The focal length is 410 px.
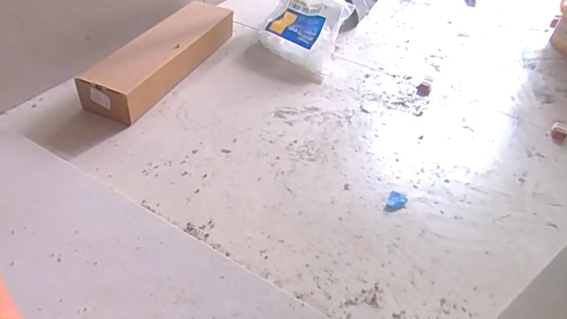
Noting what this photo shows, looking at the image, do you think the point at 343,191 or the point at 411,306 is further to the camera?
the point at 343,191

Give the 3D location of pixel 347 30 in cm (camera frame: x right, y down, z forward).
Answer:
(16.6, -34.0, 108.5)

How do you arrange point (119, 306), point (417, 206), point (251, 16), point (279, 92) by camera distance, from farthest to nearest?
point (251, 16) > point (279, 92) > point (417, 206) > point (119, 306)

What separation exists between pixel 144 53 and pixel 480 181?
25.07 inches

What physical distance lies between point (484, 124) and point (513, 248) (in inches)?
12.14

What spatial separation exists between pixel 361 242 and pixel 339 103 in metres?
0.33

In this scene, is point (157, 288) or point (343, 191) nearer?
point (157, 288)

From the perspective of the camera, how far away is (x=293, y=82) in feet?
2.83

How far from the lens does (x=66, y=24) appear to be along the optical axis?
30.20 inches

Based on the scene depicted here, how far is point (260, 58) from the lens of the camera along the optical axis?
909mm

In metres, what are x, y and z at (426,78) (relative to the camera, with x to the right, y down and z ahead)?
(0.317, -0.182, 0.937)

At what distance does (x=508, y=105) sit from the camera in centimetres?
92.1

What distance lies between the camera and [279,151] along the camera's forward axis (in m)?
0.71

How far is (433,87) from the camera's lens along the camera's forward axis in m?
0.91

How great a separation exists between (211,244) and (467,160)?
476mm

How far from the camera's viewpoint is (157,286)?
488 mm

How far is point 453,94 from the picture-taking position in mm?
918

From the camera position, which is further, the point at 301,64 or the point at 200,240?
the point at 301,64

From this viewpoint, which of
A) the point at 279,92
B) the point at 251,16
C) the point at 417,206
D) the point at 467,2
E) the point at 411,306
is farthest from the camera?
the point at 467,2

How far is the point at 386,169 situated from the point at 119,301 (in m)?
0.45

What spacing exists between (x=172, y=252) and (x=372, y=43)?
2.423 feet

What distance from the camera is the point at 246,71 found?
34.45 inches

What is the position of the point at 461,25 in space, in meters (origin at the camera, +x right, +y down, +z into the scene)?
(0.505, -0.383, 1.192)
